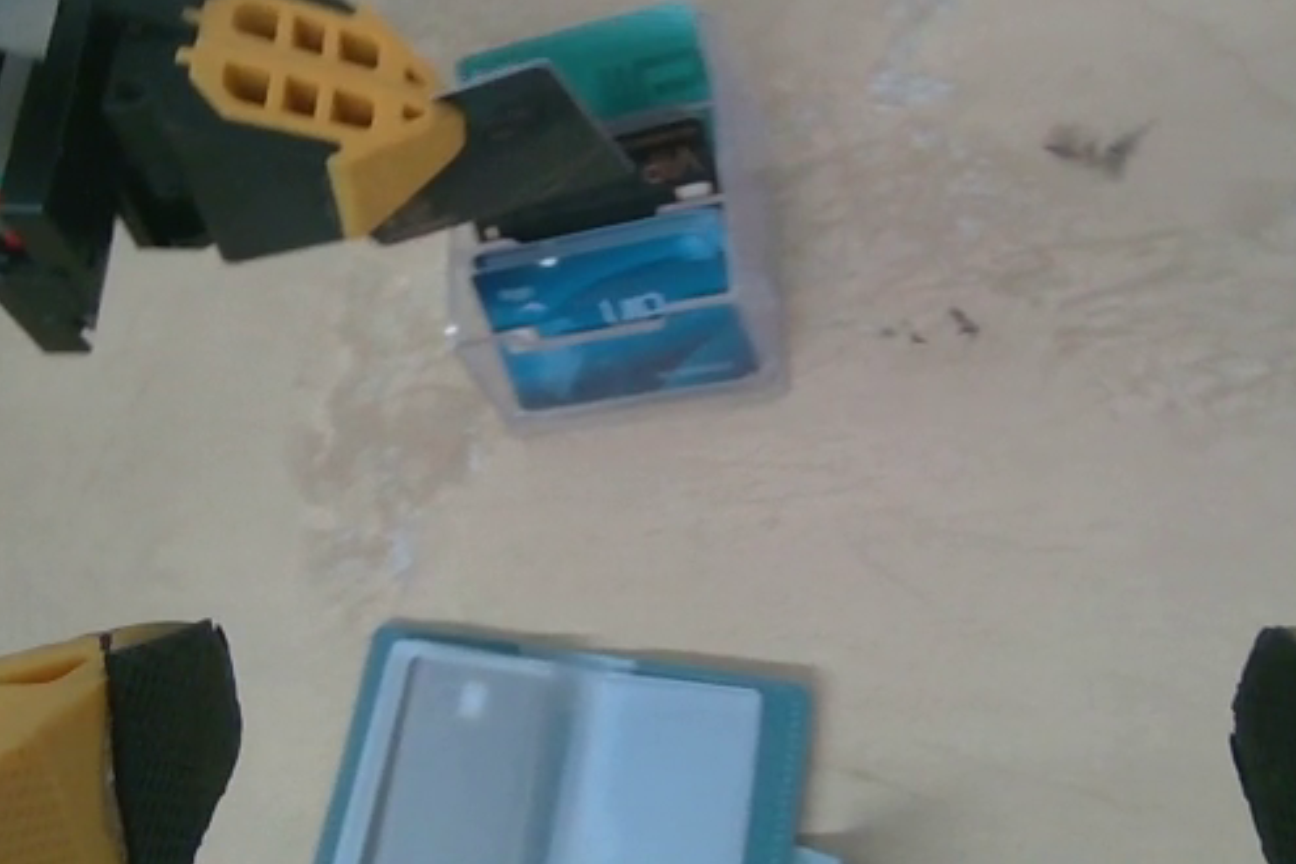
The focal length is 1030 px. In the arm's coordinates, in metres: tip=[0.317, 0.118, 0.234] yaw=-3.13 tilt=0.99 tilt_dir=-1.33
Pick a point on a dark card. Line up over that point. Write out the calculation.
Dark card: pixel (532, 153)
Where the gripper would land: (1008, 787)
Offset right in the picture ≈ -0.092 m
Offset up in the picture ≈ 0.149 m
Picture right, in the arm's axes = (cos(yaw), sin(yaw)) = (cos(-3.13), sin(-3.13)) = (-1.000, -0.012)
Picture up, in the arm's axes = (-sin(yaw), cos(yaw)) = (0.012, -1.000)
Move = offset right × picture right + offset up × picture up = -0.092 × (-1.000, -0.012) + 0.149 × (0.012, -1.000) = (0.094, -0.148) m
Target = tip + move = (0.317, 0.118) + (0.094, -0.148) = (0.411, -0.030) m
Length of the move = √(0.094² + (-0.148)²) = 0.175 m
Lined up before the move (within 0.02 m)? 0.175 ≥ 0.02, so no
